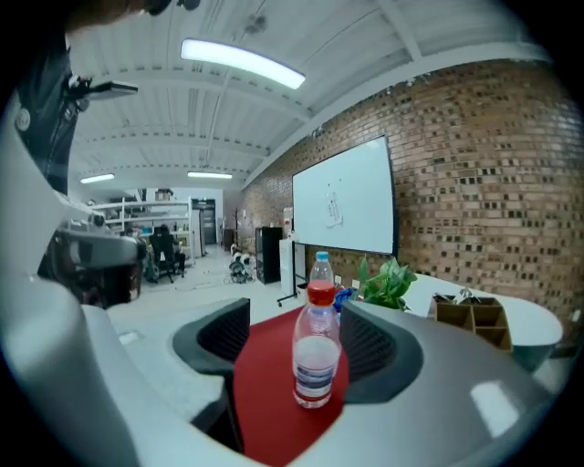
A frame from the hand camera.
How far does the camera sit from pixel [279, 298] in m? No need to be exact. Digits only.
1.9
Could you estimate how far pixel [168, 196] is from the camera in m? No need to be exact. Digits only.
3.3
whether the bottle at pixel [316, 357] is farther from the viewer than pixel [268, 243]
no
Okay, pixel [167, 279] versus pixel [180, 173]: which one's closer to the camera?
pixel [167, 279]
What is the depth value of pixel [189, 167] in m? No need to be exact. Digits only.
3.5
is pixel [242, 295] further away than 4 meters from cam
no
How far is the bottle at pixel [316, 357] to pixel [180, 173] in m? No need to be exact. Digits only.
5.6
